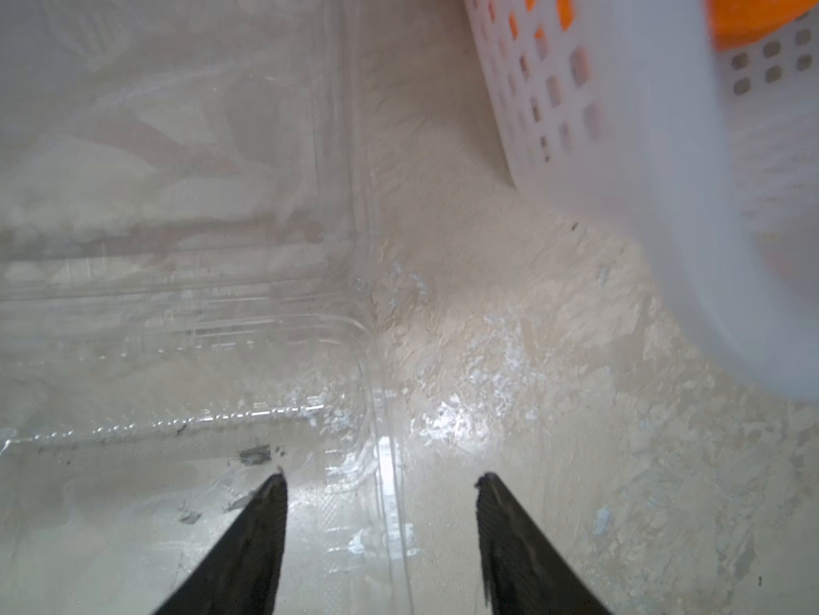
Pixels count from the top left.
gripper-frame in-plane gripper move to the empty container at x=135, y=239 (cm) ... left: 10, then up: 5
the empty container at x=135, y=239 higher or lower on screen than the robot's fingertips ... higher
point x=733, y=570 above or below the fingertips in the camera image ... below
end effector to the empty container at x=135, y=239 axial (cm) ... 7
